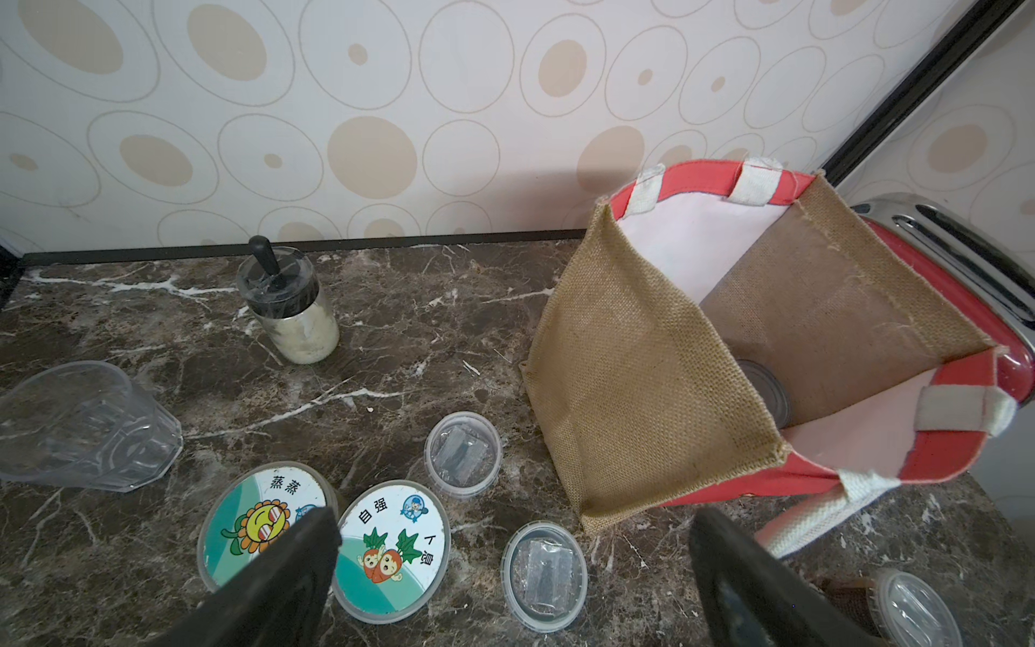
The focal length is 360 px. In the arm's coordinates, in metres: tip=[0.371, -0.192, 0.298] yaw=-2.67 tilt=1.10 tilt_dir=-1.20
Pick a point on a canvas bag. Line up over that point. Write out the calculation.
Canvas bag: pixel (643, 393)
Where the gripper would land: (456, 578)
Error right in the picture ≈ 0.111 m
Error up in the picture ≈ 0.093 m
Picture right, in the arm's axes = (cos(yaw), sin(yaw)) = (cos(-2.67), sin(-2.67)) = (-0.891, -0.454)
Picture up, in the arm's axes = (-sin(yaw), cos(yaw)) = (0.454, -0.891)
Move = error right × picture right + error up × picture up = 0.111 × (-0.891, -0.454) + 0.093 × (0.454, -0.891) = (-0.057, -0.133) m
Target = tip + move = (0.371, -0.192) + (-0.057, -0.133) = (0.314, -0.325) m
Distance to move = √((-0.057)² + (-0.133)²) = 0.145 m
Lined up to begin with (within 0.02 m)? 0.145 ≥ 0.02, so no
